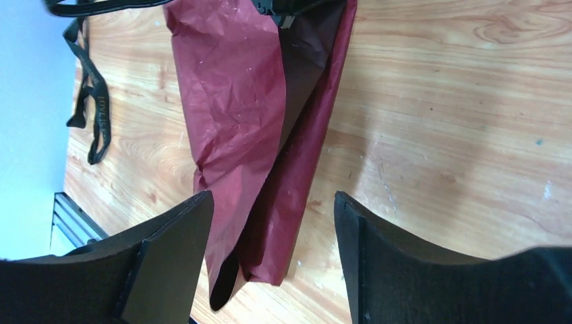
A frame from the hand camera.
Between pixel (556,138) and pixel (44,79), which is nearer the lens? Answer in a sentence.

Between pixel (44,79) and pixel (556,138), the one closer to the camera is pixel (556,138).

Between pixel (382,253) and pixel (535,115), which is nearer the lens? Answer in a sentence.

Between pixel (535,115) and pixel (382,253), the one closer to the camera is pixel (382,253).

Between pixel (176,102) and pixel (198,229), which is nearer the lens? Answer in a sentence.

Between pixel (198,229) and pixel (176,102), the one closer to the camera is pixel (198,229).

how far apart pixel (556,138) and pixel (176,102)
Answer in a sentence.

The direct distance between pixel (556,138) and pixel (176,102) works out to 374 millimeters.

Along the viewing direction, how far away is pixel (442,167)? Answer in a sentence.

The distance from the camera to pixel (442,167) is 200 millimeters.

